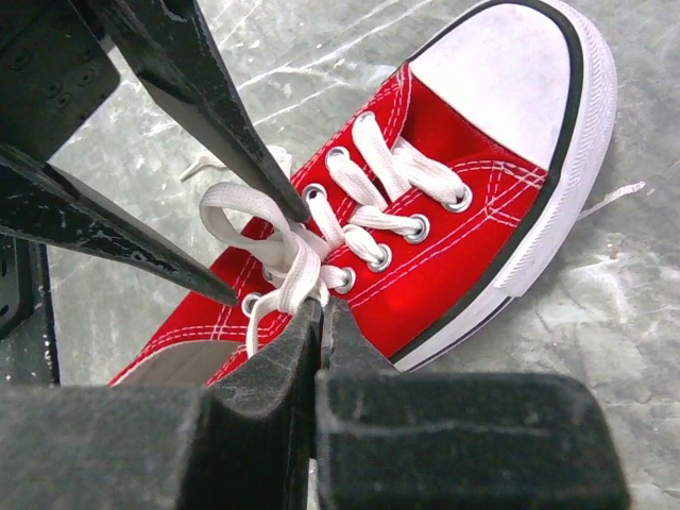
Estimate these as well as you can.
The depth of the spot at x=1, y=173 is 9.8 centimetres.
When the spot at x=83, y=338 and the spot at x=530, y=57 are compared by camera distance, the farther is the spot at x=83, y=338.
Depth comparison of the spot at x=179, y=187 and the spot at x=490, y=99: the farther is the spot at x=179, y=187.
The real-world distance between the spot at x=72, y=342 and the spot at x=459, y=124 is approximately 26.9 centimetres.
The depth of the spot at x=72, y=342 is 29.1 centimetres.
